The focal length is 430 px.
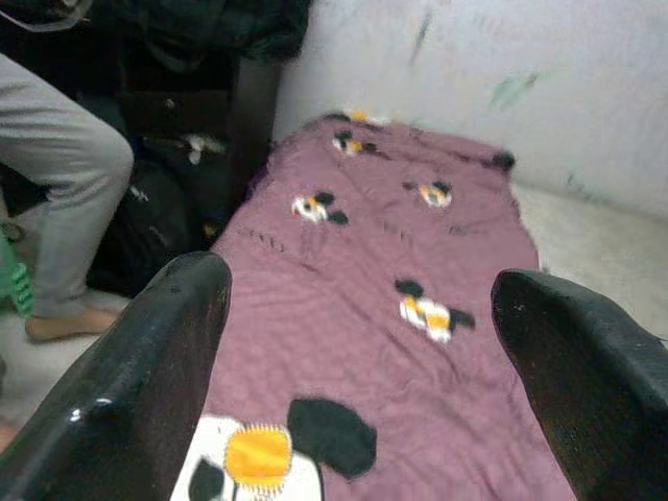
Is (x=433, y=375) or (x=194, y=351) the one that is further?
(x=433, y=375)

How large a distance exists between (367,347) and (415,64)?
98.9 centimetres

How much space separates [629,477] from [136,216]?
3.745 feet

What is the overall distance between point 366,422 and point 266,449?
0.118 meters

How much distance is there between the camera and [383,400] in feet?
1.708

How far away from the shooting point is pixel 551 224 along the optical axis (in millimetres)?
1155

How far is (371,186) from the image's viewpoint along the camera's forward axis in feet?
3.379

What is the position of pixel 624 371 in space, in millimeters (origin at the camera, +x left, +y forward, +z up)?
(-41, 60, -17)

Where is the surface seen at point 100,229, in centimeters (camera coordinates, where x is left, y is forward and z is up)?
(50.9, 93.1, 4.2)

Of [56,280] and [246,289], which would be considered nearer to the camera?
[246,289]

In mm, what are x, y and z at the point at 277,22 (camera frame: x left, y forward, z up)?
(128, 953, 504)

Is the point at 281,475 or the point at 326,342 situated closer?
the point at 281,475

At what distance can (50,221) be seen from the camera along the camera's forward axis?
2.910ft

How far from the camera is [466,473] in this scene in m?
0.457

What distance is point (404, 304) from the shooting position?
2.257 ft

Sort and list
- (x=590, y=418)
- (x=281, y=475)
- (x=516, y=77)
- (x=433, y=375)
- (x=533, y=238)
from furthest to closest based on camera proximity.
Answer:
(x=516, y=77) → (x=533, y=238) → (x=433, y=375) → (x=281, y=475) → (x=590, y=418)

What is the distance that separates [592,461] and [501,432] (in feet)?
1.663

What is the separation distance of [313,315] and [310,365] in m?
0.095

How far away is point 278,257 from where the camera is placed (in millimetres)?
739

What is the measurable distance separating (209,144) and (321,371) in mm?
775

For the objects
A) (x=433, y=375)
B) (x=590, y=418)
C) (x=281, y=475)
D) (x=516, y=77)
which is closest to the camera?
(x=590, y=418)

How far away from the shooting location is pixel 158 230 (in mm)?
1092

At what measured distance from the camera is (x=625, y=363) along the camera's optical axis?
61mm
